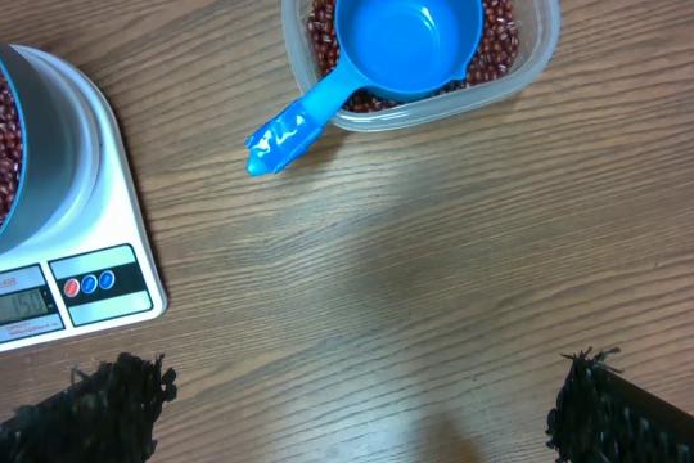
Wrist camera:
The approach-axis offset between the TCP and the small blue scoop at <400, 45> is 0.221 m.
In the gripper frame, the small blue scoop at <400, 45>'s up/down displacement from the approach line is 0.068 m up.
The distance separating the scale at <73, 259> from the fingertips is 0.309 m.
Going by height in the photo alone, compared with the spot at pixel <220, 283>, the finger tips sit lower.
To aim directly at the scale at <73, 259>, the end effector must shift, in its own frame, down.
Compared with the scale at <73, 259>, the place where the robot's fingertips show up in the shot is lower.
